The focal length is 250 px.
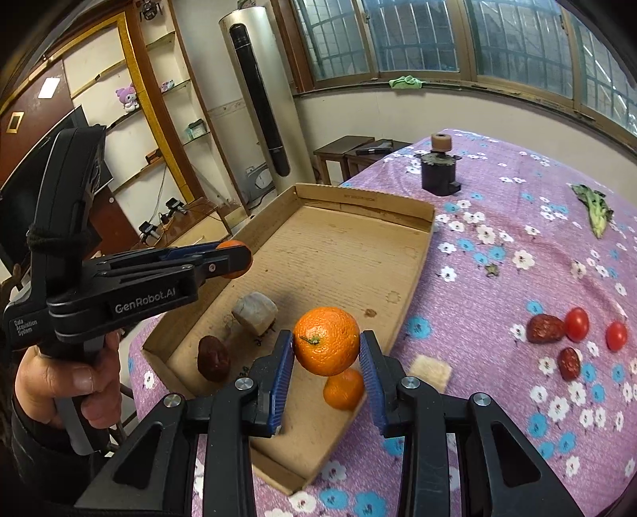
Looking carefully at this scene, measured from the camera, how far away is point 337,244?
0.289 meters

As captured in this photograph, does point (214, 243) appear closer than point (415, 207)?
Yes

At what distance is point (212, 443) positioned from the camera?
0.049m

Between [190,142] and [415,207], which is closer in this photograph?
[415,207]

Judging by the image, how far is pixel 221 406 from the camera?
64 mm

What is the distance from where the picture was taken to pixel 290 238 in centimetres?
31.3

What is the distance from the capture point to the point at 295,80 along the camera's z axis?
1.508m

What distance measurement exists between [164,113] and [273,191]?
126.6 cm

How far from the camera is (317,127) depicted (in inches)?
68.87

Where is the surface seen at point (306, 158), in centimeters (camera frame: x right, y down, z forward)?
(-15.1, -95.1, 185.1)

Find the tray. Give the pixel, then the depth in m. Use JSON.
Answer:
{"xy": [358, 198], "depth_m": 0.304}

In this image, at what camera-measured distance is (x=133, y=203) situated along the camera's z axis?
1.400m

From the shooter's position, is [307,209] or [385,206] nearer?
[385,206]

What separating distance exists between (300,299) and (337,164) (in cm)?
157.8

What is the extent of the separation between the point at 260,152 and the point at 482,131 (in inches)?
68.10

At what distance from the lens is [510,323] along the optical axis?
0.579ft

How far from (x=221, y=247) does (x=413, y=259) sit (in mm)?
194

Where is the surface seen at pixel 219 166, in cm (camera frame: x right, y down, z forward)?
(-85.7, -88.1, 173.2)

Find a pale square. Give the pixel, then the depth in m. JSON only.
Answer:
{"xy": [430, 371], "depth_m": 0.150}
